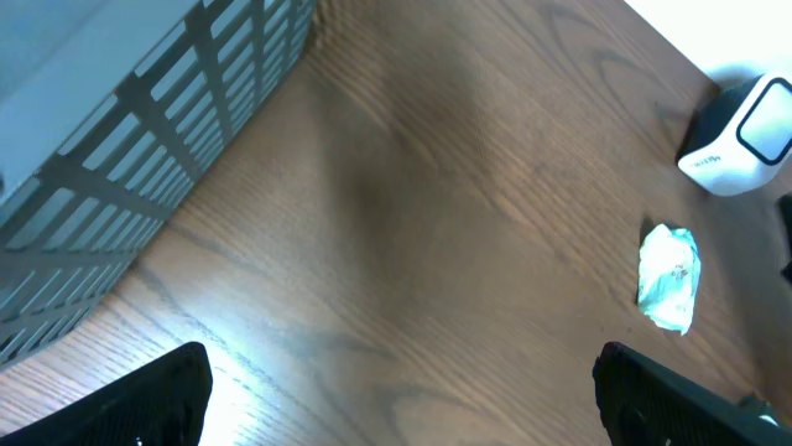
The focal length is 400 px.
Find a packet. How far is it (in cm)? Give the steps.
Pixel: (668, 279)
Edge pixels: (661, 327), (673, 229)
Apparent size = √((673 − 661)² + (327 − 229)²) = 99 px
Real size ≈ 11.8 cm
Depth = focal length × real size ÷ apparent size = 400 × 11.8 ÷ 99 = 47.7 cm
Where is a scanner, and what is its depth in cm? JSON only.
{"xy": [743, 138], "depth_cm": 44.7}
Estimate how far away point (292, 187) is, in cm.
37.6
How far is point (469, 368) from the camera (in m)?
0.40
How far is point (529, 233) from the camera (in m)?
0.44
